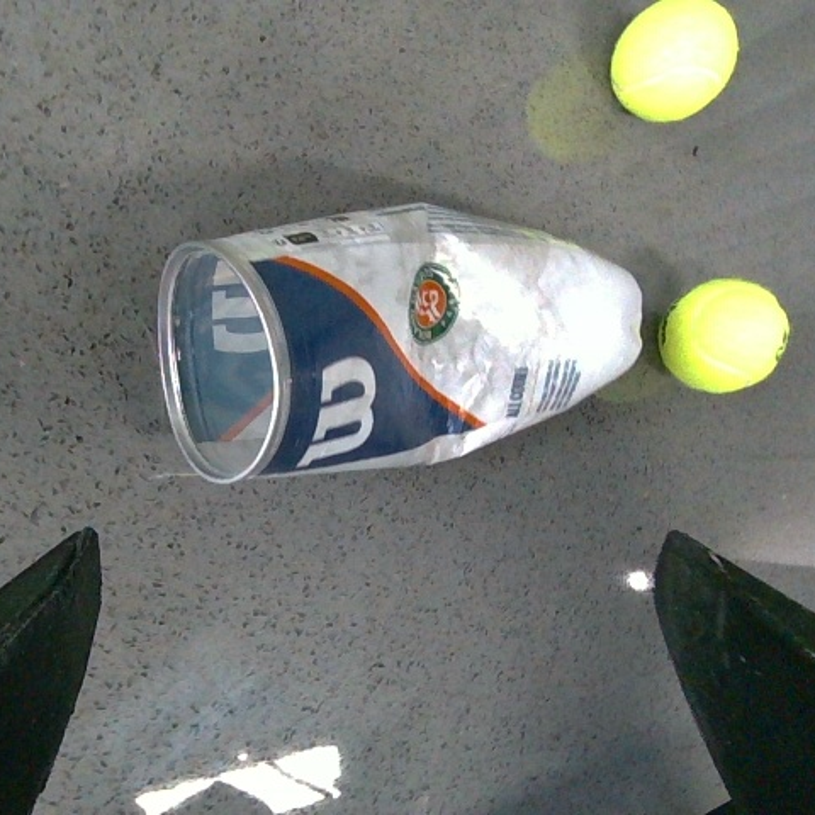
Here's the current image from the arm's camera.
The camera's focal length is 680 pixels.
If the photo were mistakenly rotated 180 degrees and then flipped top-to-bottom, which side of centre would the yellow-green felt tennis ball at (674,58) be on, right or left? left
To shove the yellow-green felt tennis ball toward the middle of the image, which side of it do you press on, right or left? right
